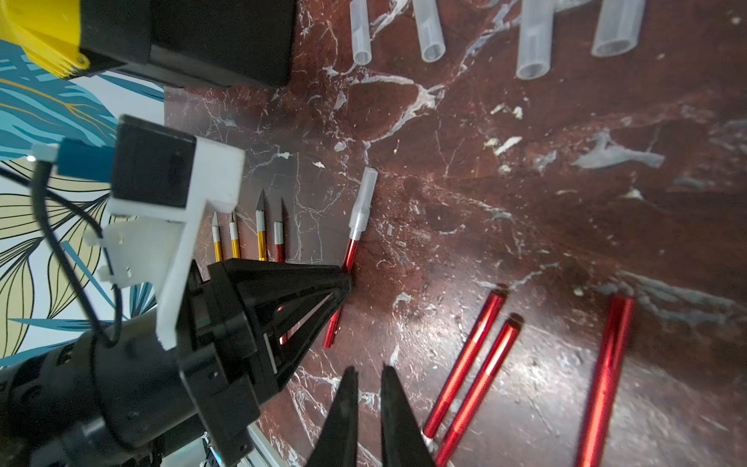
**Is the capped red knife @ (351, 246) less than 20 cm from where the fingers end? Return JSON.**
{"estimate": true}

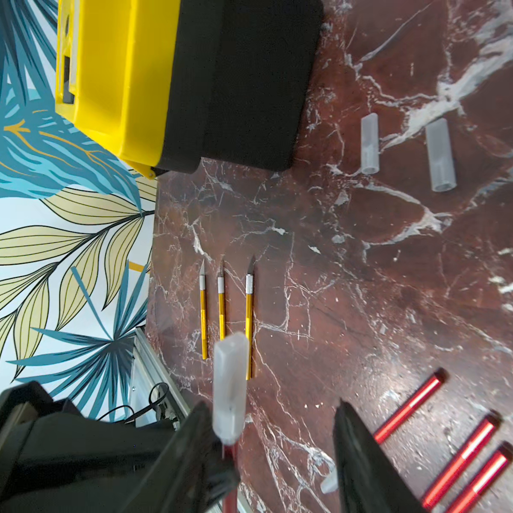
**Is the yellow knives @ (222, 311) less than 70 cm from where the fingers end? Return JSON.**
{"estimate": true}

